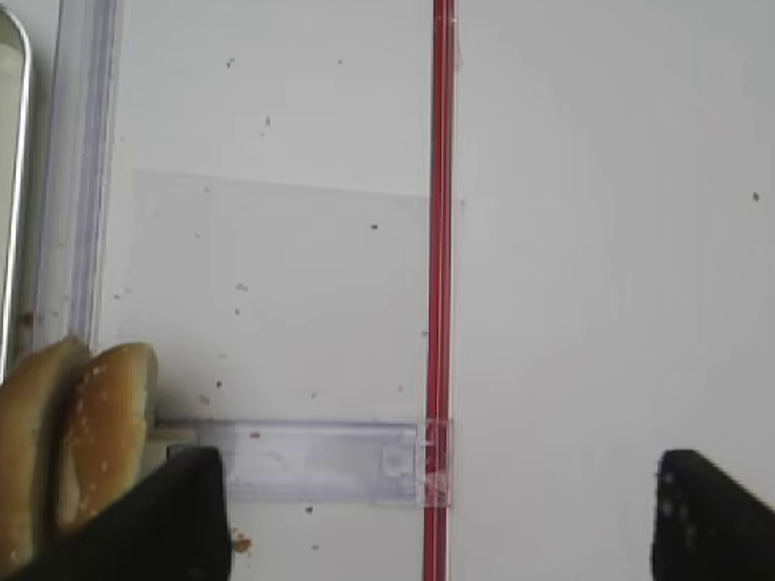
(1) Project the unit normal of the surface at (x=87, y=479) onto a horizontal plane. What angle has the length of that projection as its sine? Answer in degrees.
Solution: 12
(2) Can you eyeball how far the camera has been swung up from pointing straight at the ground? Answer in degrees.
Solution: 8
